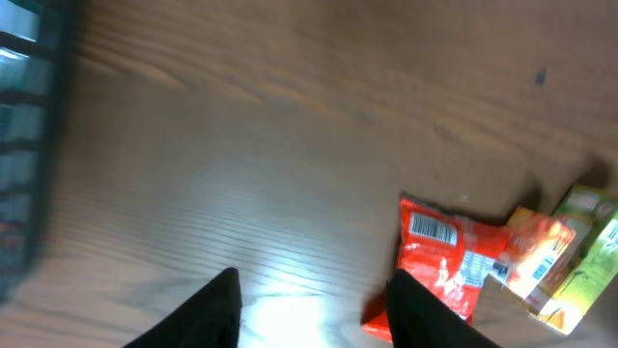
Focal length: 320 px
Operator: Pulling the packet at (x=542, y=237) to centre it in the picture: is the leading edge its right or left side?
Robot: left
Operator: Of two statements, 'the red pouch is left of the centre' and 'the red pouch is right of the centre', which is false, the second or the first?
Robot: the first
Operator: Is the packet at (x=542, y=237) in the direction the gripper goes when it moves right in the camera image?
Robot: yes
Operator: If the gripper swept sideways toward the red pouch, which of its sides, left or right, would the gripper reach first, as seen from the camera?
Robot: left
